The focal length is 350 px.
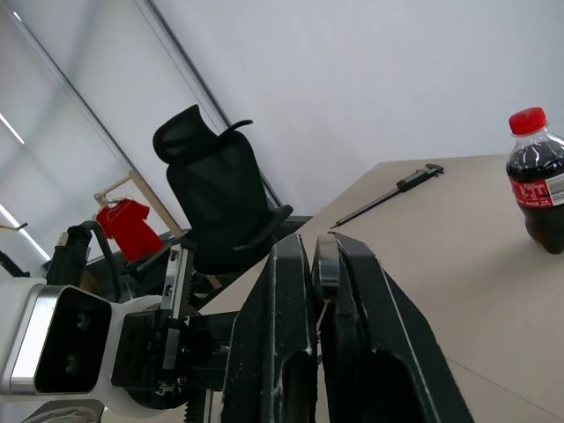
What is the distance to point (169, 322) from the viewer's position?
0.191 meters

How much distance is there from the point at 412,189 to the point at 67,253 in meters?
0.590

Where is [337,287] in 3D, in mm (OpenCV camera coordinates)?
(11, 15, 68)

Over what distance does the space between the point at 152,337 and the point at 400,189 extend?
0.576 m

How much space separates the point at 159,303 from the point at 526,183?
0.343 metres

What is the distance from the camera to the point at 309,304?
6.5 centimetres

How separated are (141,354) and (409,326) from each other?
16.6 cm

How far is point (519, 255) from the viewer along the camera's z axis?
383 mm

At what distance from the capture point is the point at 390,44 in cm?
84.1

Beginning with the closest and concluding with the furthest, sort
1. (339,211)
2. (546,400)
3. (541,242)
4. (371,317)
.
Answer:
(371,317) → (546,400) → (541,242) → (339,211)

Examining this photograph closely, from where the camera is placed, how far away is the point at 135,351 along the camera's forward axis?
0.610ft

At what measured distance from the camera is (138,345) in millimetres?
187

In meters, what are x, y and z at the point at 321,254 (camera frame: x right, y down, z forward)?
(0.009, 0.009, 0.074)

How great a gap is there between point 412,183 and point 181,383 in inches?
22.71

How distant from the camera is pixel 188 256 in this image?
0.687ft

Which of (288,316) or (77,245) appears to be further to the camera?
(77,245)

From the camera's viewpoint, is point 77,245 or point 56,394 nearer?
point 56,394

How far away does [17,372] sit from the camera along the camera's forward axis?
13.6 centimetres

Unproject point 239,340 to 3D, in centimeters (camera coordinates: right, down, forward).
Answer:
(-0.7, 2.3, 6.1)

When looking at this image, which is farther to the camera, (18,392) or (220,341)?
(220,341)

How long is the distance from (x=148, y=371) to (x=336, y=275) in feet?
0.500

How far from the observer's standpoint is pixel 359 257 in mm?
77

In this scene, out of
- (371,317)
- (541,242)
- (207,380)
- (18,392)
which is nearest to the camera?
(371,317)
